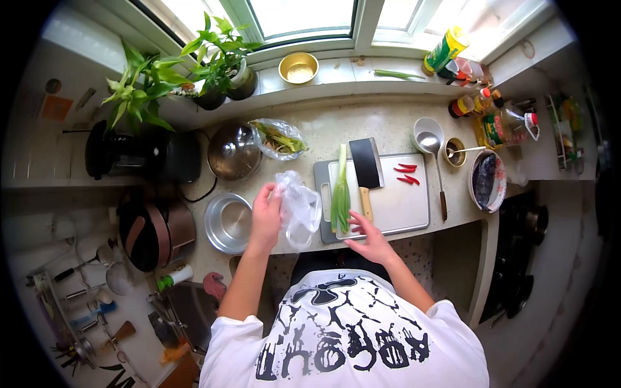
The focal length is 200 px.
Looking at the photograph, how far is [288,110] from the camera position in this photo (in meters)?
0.688

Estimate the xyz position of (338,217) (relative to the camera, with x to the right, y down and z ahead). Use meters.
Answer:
(0.114, 0.093, 0.668)

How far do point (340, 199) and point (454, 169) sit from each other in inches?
19.96

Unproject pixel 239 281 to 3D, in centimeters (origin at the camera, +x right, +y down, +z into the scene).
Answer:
(-13.6, 19.0, 36.9)

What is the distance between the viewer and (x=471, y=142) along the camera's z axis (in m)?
0.640

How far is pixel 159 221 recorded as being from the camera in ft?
1.764

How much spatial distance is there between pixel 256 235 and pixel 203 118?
0.498m

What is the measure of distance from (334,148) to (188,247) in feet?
2.441

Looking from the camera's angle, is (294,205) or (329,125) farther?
(329,125)

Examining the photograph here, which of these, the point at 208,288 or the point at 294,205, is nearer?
the point at 294,205

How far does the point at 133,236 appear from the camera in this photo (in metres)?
0.475

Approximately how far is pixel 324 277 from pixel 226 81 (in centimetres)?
63.3

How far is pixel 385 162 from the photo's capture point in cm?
67.3

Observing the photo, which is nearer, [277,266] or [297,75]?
[297,75]

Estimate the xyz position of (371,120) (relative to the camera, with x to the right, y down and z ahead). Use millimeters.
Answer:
(250, -258, 690)

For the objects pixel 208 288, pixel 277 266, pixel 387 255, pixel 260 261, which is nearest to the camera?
pixel 260 261

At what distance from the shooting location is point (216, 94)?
0.534 metres

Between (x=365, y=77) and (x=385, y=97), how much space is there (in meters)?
0.151

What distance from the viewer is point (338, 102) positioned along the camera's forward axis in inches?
26.33

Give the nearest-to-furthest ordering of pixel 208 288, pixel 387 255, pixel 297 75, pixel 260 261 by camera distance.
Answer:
pixel 260 261, pixel 387 255, pixel 297 75, pixel 208 288

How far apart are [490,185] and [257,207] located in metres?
0.907

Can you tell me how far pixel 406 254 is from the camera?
1.433m

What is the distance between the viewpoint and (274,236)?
1.302 feet
